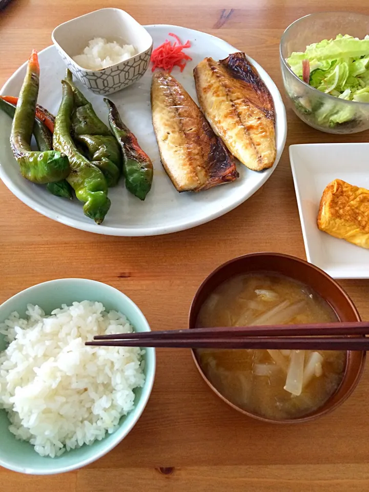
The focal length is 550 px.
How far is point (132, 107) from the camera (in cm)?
49.6
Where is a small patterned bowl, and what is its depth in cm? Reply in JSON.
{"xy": [110, 32], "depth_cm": 52.1}
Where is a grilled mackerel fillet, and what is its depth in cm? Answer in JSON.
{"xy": [187, 139], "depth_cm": 46.5}
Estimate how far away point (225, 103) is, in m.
0.48
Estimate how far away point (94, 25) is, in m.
0.51
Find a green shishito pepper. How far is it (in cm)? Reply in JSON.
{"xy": [79, 164], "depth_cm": 42.3}
